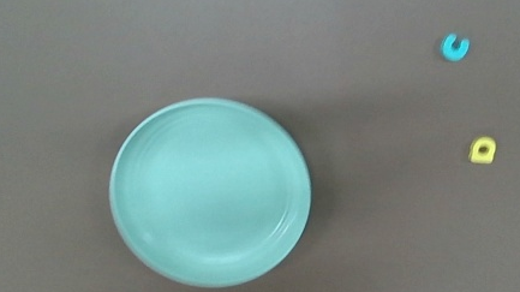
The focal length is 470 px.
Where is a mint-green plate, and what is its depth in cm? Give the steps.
Pixel: (210, 183)
Endpoints: (109, 192), (310, 192)
Size in pixels = 310 − 109 = 201 px
Physical size ≈ 19.8 cm
Depth = focal length × physical size / size in pixels = 470 × 19.8 / 201 = 46.3 cm
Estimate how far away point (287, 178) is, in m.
0.47
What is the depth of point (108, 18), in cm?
43.2
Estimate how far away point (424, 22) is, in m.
0.44
